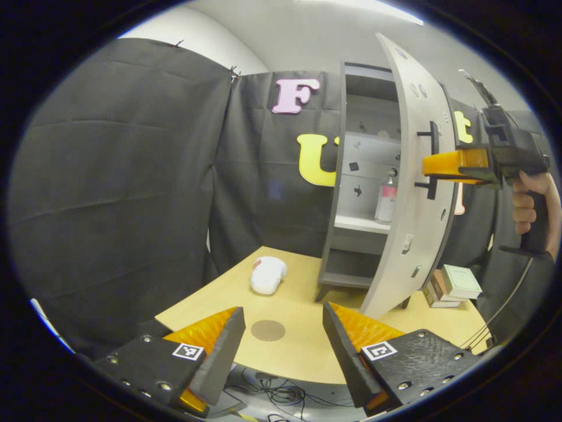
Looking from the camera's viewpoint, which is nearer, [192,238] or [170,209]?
[170,209]

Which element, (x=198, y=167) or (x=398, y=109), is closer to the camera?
(x=398, y=109)

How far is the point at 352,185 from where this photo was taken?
78.7 centimetres

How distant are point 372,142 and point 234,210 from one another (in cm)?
87.6

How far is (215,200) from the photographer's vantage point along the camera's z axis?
1.112m

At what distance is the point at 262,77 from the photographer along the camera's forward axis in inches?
38.59

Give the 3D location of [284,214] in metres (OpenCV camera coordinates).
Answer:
(0.022, 0.021, 1.057)

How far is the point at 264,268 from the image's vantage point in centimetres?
68.4

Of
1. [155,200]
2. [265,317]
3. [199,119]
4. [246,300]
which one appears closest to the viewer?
[265,317]

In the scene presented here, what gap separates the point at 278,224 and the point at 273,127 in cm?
65.7

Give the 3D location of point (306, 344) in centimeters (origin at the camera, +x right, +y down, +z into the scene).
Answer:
(7.0, 42.4, 39.2)

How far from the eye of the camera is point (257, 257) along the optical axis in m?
0.974

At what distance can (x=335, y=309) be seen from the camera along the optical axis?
0.127 m

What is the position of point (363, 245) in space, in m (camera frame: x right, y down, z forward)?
(0.388, 0.181, 0.802)

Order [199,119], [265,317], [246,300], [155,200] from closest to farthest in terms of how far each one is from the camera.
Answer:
[265,317] → [246,300] → [155,200] → [199,119]

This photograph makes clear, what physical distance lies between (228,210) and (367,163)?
830 mm

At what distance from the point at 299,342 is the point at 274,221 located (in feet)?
2.519

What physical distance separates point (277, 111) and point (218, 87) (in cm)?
48.6

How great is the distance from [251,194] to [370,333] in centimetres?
103.9

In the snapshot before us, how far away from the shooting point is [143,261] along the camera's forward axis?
0.732 metres

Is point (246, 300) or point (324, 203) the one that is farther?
point (324, 203)

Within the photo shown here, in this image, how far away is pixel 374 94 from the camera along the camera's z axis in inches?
24.15

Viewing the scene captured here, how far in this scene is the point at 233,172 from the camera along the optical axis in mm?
1074
